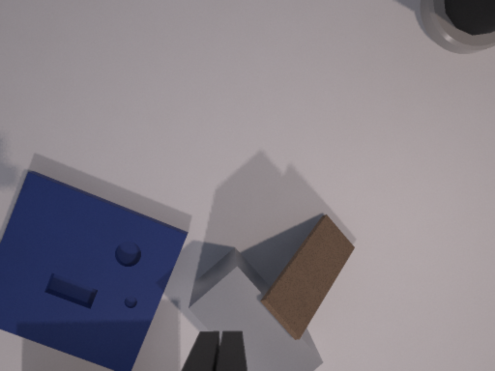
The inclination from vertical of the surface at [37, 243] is 90 degrees.
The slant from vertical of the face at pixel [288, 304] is 50 degrees.
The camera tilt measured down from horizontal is 84 degrees.
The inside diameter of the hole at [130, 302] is 1 cm.
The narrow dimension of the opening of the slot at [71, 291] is 2 cm.
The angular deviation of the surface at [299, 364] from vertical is 90 degrees.
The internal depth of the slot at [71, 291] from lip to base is 1 cm.
